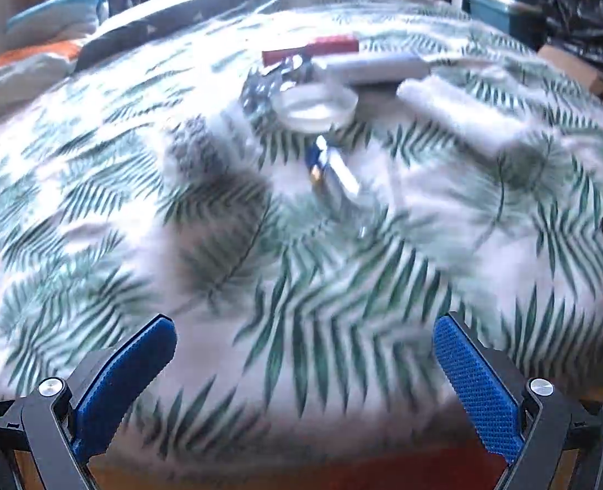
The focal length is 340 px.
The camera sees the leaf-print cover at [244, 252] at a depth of 23.5 centimetres.
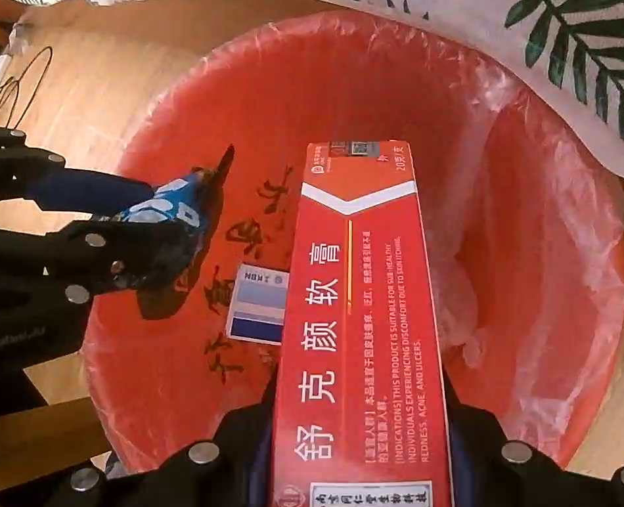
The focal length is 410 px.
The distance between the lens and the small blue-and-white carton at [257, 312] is 35.2 centimetres.
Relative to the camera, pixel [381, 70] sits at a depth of 21.4 centimetres.
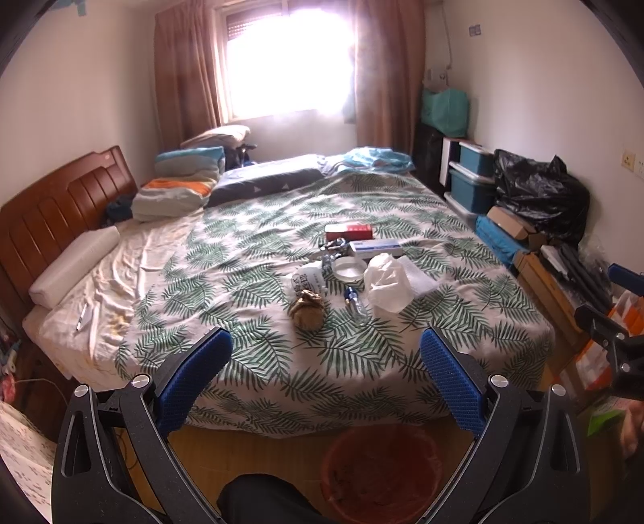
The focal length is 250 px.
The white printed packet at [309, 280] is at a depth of 53.0 centimetres.
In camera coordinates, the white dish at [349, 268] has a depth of 62.7 centimetres.
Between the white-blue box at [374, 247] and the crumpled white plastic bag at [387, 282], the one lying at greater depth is the white-blue box.
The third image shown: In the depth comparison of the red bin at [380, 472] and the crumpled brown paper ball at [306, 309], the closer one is the crumpled brown paper ball.
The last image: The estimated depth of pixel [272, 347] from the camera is 45.5 centimetres.
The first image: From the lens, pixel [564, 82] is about 35.3 centimetres away.
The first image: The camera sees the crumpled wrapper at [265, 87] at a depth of 34.3 centimetres.
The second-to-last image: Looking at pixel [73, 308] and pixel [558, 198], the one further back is pixel [558, 198].
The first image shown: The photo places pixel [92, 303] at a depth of 22.2 centimetres.
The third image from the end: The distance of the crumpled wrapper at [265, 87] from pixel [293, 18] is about 43.1 centimetres.
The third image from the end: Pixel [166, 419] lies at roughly 16.8 centimetres from the camera.
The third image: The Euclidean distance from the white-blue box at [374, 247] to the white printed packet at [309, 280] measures 21.5 centimetres.
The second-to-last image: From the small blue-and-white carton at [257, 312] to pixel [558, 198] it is 26.3 centimetres.
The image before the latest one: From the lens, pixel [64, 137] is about 69.8 centimetres away.
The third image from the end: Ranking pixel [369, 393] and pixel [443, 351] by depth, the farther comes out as pixel [369, 393].
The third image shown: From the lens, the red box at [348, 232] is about 72.6 centimetres away.
